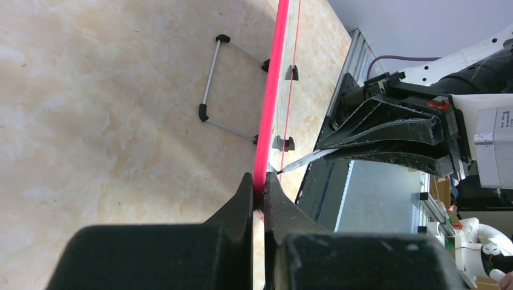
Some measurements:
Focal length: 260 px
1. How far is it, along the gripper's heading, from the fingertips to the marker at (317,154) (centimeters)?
10.1 cm.
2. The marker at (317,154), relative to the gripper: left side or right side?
Right.
